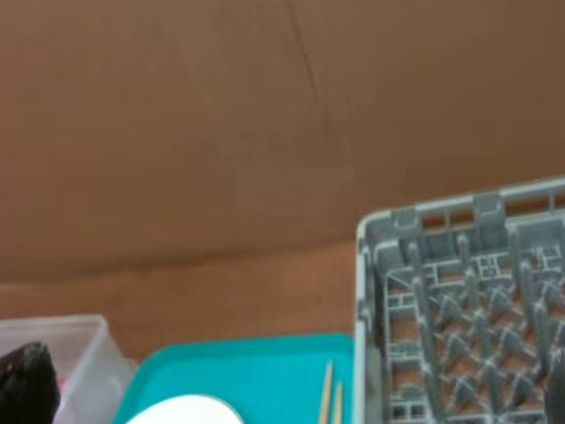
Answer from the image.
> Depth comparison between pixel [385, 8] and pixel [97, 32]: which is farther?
pixel [97, 32]
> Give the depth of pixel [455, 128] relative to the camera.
roughly 61.2cm
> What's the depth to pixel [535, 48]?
roughly 53.5cm
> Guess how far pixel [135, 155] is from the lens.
roughly 73.2cm
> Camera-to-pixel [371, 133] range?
roughly 63.8cm
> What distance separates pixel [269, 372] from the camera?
roughly 60.6cm
